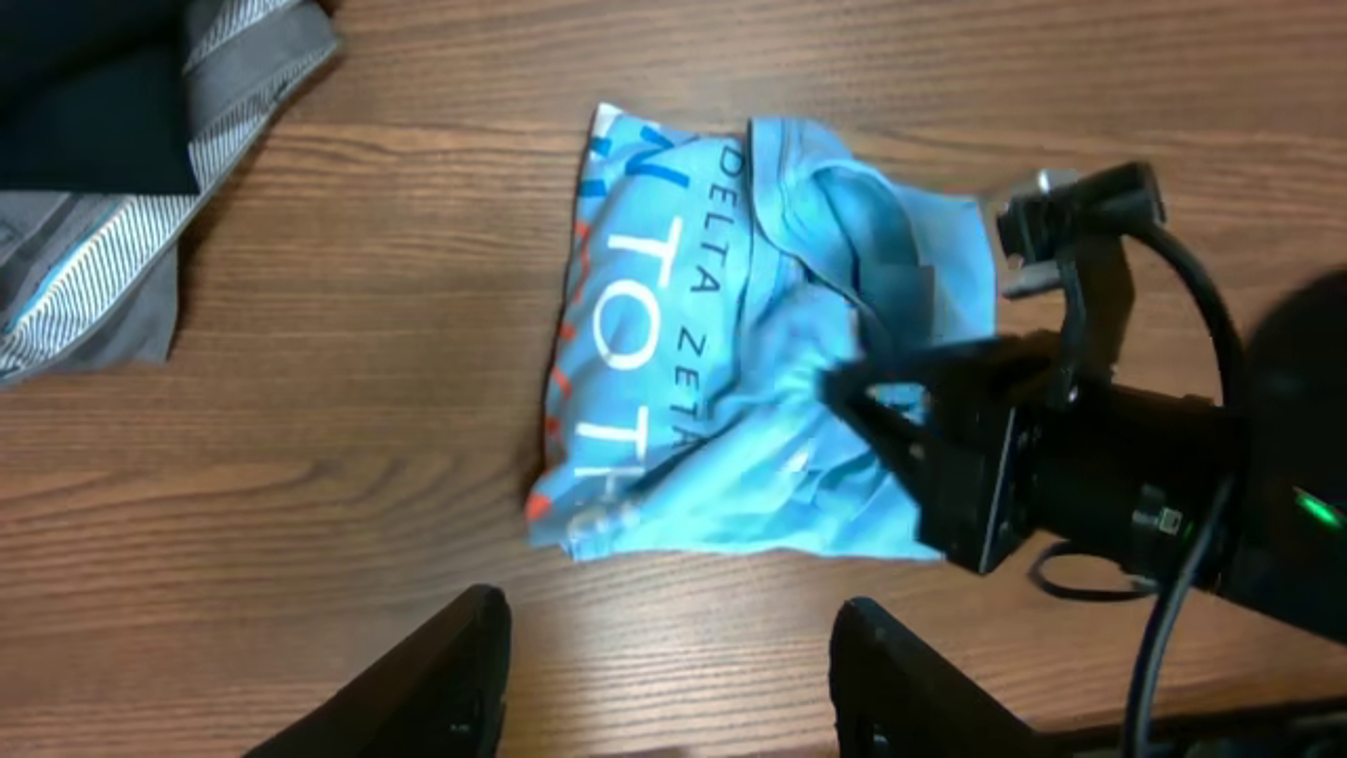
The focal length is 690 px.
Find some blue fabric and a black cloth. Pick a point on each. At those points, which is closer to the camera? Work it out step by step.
Blue fabric: at (765, 260), depth ≈ 31.9 cm
Black cloth: at (91, 51), depth ≈ 21.7 cm
Comparison: 21.7 < 31.9
Answer: black cloth
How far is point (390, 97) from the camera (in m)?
0.32
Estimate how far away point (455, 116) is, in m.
0.33
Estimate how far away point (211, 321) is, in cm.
32.3
